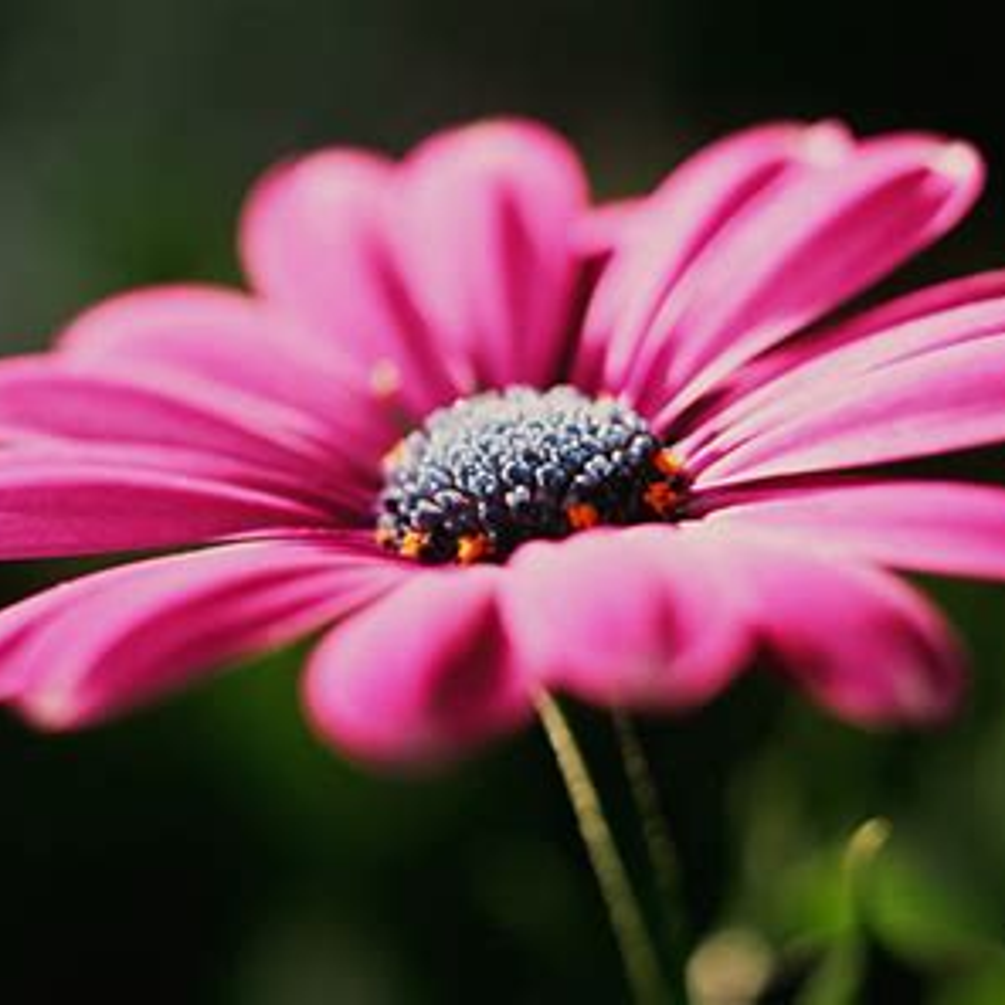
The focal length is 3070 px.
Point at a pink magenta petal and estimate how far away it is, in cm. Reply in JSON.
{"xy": [144, 629], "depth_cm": 12.7}
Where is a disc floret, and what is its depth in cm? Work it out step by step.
Location: (521, 473)
Edges: (378, 497), (670, 453)
Size in the image = sqrt((670 - 378)**2 + (497 - 453)**2) = 295 px
Real size ~ 1.5 cm
Depth = focal length * real size / size in the image = 3070 * 1.5 / 295 = 15.6 cm
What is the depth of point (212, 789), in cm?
20.7
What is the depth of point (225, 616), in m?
0.129
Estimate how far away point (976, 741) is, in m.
0.194
